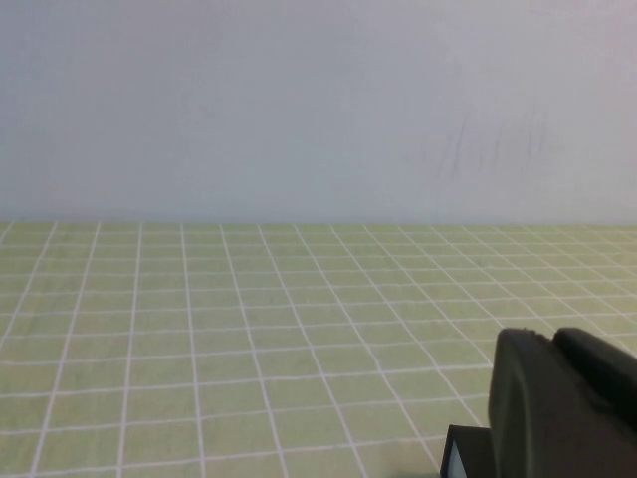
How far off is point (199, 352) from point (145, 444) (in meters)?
0.10

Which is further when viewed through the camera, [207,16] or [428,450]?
[207,16]

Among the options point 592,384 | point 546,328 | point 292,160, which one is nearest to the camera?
point 592,384

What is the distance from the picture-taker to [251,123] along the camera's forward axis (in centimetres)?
64.7

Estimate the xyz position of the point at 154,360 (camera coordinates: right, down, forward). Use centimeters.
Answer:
(-11.3, 8.1, 42.8)

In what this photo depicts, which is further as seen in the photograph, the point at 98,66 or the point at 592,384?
the point at 98,66

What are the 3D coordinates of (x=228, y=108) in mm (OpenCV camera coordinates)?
(-90, -146, 635)

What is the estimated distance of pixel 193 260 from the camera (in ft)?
1.91

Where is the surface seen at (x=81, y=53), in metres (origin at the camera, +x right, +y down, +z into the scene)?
(-0.224, -0.187, 0.584)

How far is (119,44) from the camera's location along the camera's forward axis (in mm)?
587

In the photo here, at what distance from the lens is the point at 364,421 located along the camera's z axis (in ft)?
1.25

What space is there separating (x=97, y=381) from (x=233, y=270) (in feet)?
0.63

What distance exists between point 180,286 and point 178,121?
0.635ft

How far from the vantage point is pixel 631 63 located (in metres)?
0.71

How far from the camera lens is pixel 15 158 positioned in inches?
24.16

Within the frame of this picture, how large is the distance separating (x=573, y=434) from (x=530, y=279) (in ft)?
1.81

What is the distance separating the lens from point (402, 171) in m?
0.71

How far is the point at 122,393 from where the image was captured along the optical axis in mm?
393

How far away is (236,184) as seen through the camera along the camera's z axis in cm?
67.2

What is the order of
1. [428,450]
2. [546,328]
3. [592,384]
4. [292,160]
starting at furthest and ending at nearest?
[292,160] → [546,328] → [428,450] → [592,384]

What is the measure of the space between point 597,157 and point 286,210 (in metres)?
0.40

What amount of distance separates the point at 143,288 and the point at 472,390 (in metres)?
0.29

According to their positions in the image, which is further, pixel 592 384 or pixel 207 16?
pixel 207 16
